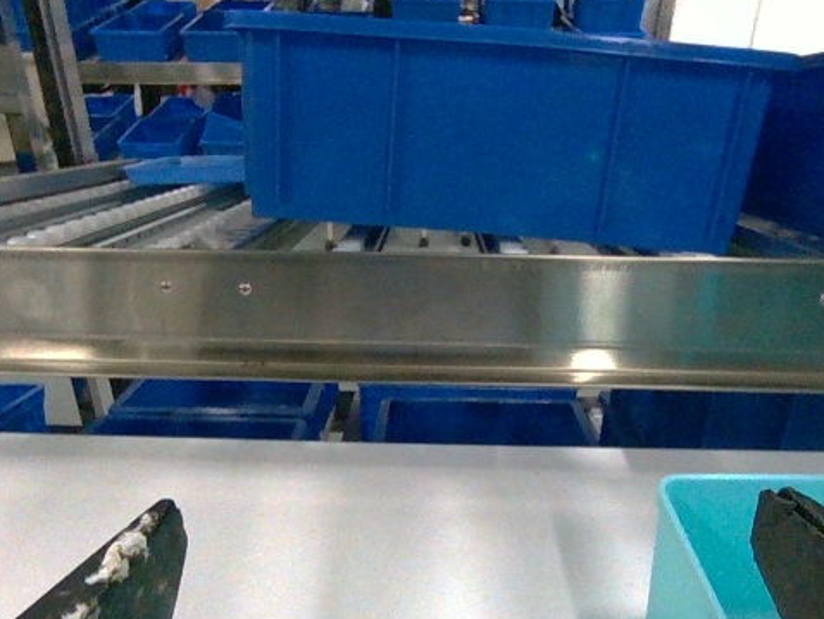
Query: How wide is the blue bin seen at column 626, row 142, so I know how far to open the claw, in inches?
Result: The span of the blue bin seen at column 626, row 142 from edge to edge is 6.7in.
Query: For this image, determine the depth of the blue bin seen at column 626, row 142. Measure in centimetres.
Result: In this image, the depth of the blue bin seen at column 626, row 142 is roughly 60.7cm.
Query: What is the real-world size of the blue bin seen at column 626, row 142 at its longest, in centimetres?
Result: The real-world length of the blue bin seen at column 626, row 142 comes to approximately 44.3cm.
